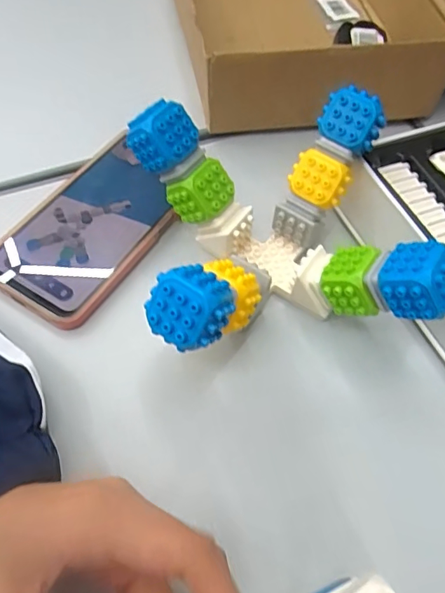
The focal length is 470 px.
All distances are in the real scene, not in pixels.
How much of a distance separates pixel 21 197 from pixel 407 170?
0.920 feet

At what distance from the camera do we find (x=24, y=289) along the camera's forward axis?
305 mm

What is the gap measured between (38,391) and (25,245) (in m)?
0.114

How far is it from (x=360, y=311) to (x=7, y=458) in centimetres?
19.8

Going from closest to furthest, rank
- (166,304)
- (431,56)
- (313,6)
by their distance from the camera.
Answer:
(166,304) → (431,56) → (313,6)

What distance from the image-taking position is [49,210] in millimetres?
334

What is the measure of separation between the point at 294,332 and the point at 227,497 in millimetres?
112

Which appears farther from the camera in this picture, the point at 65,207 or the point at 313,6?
the point at 313,6

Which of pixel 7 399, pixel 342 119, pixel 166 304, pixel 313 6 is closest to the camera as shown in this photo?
pixel 166 304

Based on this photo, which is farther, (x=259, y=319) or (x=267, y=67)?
(x=267, y=67)

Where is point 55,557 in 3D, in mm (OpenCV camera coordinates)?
(-59, 93, 167)

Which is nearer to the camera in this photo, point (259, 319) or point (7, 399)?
point (7, 399)

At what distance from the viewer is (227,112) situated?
38.3 centimetres

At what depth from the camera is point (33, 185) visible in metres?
0.361

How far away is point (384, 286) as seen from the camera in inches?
9.59

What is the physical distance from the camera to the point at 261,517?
0.252 metres

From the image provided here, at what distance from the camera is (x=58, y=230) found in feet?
1.072

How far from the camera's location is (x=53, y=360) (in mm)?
295

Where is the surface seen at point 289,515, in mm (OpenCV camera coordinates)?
(37, 120, 254)

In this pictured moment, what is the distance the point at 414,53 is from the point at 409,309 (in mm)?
230

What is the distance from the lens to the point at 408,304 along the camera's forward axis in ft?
0.791

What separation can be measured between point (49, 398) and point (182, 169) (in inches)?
6.27

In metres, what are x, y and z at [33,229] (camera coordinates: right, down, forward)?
(-0.130, -0.046, 0.327)
